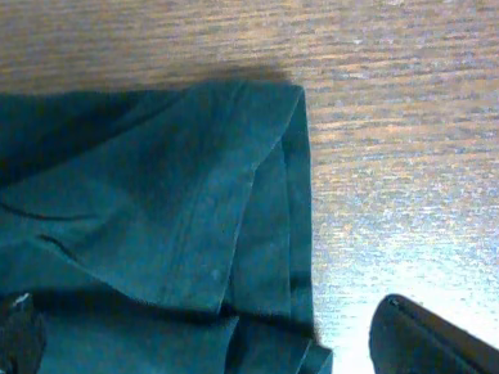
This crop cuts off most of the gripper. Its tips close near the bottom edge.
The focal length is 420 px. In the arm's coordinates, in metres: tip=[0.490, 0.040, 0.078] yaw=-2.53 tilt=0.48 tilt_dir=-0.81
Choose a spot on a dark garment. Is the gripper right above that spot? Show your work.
Dark garment: pixel (112, 202)
Where the gripper would land: (219, 299)
Error right in the picture ≈ -0.043 m
Error up in the picture ≈ 0.040 m
Picture right, in the arm's axes = (cos(yaw), sin(yaw)) = (cos(-2.53), sin(-2.53)) = (-0.819, -0.574)
Picture up, in the arm's axes = (-sin(yaw), cos(yaw)) = (0.574, -0.819)
Move = error right × picture right + error up × picture up = -0.043 × (-0.819, -0.574) + 0.040 × (0.574, -0.819) = (0.058, -0.008) m
Goal = tip + move = (0.490, 0.040) + (0.058, -0.008) = (0.548, 0.032) m
Distance to move = √(0.058² + (-0.008)²) = 0.059 m
Lined up (within 0.02 m)? 0.059 ≥ 0.02, so no
